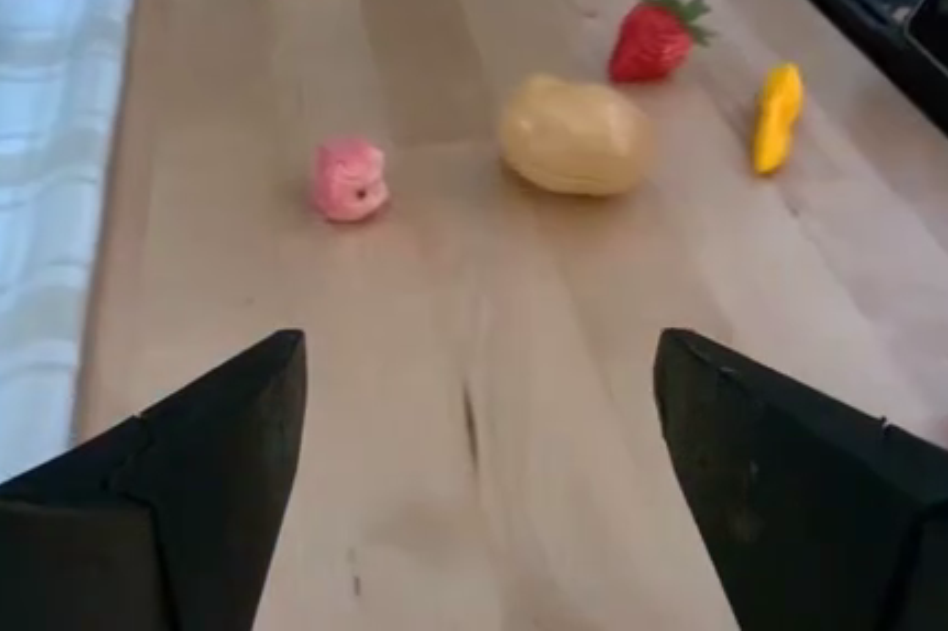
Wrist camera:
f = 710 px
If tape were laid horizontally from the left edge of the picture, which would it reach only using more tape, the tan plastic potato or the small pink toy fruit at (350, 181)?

The tan plastic potato.

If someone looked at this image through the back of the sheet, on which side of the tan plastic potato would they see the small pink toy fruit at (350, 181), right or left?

Right.

